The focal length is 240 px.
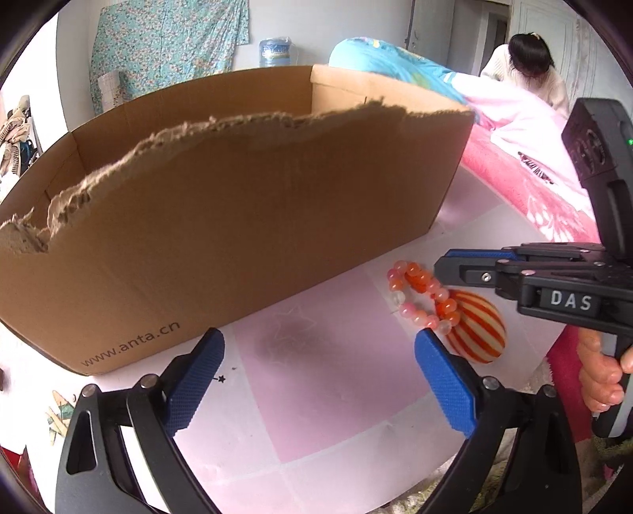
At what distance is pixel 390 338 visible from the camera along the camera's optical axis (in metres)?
0.13

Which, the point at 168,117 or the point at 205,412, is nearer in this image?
the point at 205,412

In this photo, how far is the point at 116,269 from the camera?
66 mm

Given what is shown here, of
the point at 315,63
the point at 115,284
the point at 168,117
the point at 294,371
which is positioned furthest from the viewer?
the point at 315,63

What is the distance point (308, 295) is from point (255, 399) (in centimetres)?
6.9

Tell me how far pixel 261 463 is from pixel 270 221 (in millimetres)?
111

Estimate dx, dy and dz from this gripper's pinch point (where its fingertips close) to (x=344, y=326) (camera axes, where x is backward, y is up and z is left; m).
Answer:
(-0.004, 0.001, -0.016)

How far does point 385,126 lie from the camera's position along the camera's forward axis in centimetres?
8.4

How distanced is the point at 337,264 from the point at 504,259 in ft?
0.33

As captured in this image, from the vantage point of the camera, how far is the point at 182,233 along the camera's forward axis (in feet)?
0.24

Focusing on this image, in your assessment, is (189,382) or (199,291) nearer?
(189,382)

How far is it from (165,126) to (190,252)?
8.10 inches

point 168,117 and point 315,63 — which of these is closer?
point 168,117

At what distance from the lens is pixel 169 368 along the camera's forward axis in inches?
2.77

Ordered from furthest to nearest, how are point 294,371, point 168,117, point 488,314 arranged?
1. point 168,117
2. point 488,314
3. point 294,371

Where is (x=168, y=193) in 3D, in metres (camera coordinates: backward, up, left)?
(-0.060, 0.022, 0.044)

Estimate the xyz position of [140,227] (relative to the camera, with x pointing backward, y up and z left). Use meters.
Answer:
(-0.062, 0.012, 0.056)

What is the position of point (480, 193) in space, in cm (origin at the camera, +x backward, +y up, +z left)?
(-23.3, 8.7, -19.7)

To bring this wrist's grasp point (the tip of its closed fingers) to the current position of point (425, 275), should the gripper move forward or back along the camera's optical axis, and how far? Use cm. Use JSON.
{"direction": "forward", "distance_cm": 2.7}

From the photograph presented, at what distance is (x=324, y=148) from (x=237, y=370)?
0.365 ft

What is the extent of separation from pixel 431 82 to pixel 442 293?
51.9 cm

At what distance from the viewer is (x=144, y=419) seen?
0.05 metres

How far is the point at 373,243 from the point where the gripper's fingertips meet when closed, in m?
0.07

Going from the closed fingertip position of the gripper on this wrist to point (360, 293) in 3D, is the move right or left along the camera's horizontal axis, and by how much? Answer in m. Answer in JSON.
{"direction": "right", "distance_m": 0.028}

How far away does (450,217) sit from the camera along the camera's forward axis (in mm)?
206

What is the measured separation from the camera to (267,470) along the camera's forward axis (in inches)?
3.25

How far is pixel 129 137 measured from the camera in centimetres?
16.7
